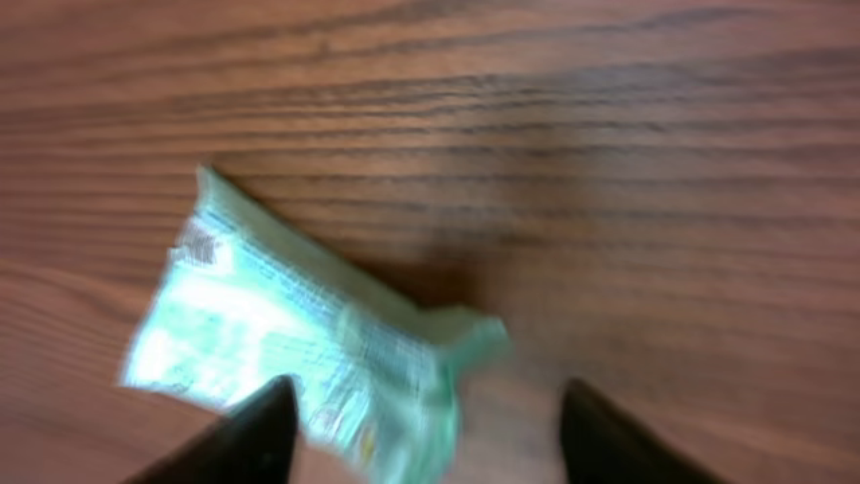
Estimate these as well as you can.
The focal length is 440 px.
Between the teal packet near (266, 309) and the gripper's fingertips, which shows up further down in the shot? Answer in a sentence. In the shot, the gripper's fingertips appear further down.
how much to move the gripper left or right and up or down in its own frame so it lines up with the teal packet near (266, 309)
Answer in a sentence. The sideways and vertical offset from the gripper's axis to the teal packet near (266, 309) is 6.0 cm to the left and 2.1 cm down.
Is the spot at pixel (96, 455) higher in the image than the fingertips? No.
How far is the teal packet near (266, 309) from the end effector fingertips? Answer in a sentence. The gap between the jaw tips and the teal packet near (266, 309) is about 9.1 cm.
